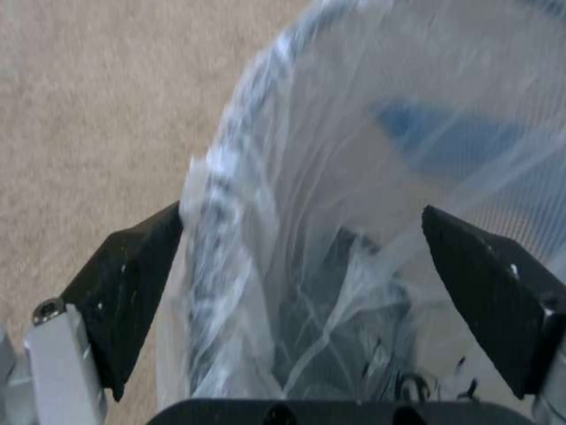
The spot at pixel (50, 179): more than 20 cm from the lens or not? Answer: Yes
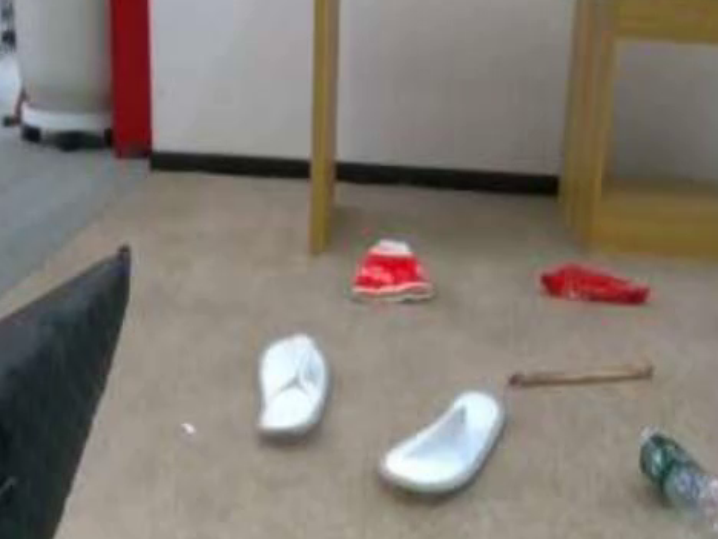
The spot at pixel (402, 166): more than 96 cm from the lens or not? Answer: Yes
